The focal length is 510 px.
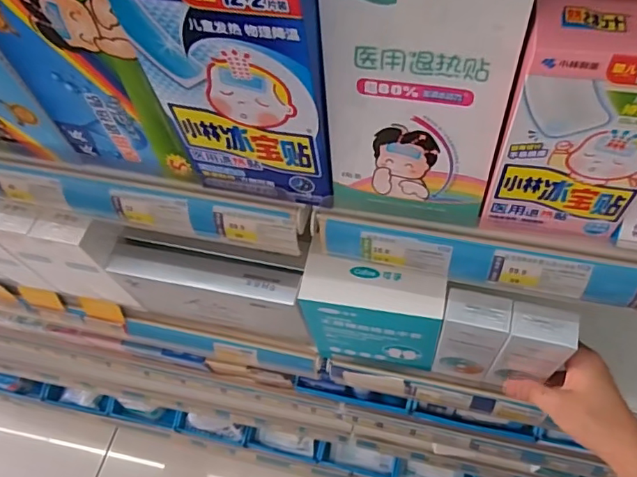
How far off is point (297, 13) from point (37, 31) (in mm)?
162

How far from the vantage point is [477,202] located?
334mm

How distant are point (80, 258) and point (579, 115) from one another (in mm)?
421

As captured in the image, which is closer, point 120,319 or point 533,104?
point 533,104

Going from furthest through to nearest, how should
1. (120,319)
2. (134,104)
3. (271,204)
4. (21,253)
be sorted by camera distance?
(120,319)
(21,253)
(271,204)
(134,104)

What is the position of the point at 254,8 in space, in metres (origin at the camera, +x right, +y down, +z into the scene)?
(-0.029, -0.106, 0.249)

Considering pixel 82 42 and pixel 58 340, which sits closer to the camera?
pixel 82 42

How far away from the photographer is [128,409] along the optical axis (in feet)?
3.770

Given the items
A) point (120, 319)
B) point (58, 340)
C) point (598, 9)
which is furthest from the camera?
point (58, 340)

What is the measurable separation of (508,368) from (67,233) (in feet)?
1.352

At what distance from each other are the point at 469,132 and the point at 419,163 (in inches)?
1.49

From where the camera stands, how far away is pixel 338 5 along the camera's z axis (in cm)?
26.0

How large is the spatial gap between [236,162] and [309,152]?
0.058 m

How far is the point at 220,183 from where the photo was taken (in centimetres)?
38.5

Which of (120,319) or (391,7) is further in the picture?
(120,319)

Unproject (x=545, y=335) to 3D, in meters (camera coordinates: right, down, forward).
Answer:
(0.177, 0.075, 0.382)

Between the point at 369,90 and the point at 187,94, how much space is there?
0.107 metres

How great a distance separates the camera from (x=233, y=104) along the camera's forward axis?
30.8 cm

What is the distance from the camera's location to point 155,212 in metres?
0.415

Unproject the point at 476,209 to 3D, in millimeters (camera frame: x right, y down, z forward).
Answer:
(106, -19, 339)

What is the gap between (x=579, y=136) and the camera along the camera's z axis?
266 millimetres

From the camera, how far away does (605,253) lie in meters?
0.328

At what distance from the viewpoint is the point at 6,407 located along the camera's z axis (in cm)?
156.2
